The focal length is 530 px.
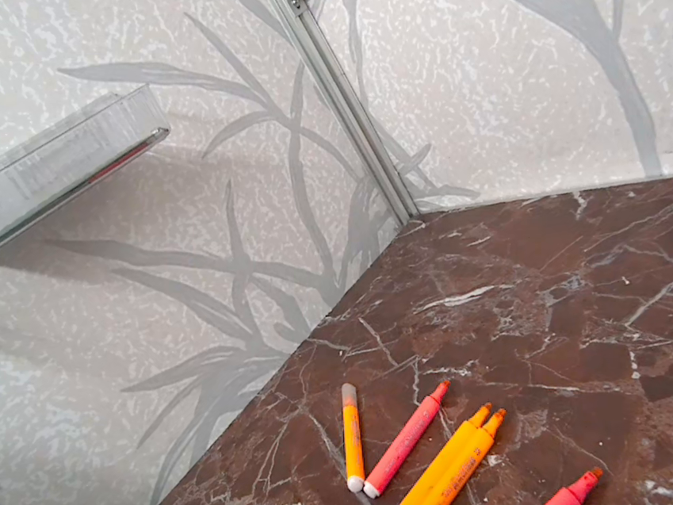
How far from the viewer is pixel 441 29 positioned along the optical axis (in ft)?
2.287

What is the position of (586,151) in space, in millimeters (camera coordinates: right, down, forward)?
(304, -113, 668)

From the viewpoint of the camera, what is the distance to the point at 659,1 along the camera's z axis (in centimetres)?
52.8

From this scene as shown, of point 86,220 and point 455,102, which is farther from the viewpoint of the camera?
point 455,102

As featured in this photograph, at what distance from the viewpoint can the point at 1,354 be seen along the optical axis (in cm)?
59.7

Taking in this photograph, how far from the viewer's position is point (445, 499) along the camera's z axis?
0.397 m

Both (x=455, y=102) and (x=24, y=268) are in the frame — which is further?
(x=455, y=102)

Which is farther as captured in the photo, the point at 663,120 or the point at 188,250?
the point at 188,250

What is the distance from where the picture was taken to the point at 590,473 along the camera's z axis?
1.147ft

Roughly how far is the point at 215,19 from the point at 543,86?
45.0 centimetres

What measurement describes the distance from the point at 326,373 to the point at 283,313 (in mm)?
179

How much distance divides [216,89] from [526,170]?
0.444 m

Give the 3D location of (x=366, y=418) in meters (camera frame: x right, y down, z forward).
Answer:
(0.029, 0.158, 0.535)

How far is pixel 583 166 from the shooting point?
2.232 ft

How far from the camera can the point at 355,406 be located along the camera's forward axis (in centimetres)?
55.0

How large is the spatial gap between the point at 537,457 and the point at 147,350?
19.45 inches

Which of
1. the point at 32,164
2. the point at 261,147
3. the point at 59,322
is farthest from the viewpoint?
the point at 261,147

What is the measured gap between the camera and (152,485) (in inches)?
26.97

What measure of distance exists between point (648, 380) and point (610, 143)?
1.099 feet

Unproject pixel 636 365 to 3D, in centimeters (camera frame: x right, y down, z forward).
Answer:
(22.6, 8.1, 41.0)

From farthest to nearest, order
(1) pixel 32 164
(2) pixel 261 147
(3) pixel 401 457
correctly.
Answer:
(2) pixel 261 147 → (1) pixel 32 164 → (3) pixel 401 457

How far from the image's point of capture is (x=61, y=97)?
0.644 m

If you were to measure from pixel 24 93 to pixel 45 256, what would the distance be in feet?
0.593
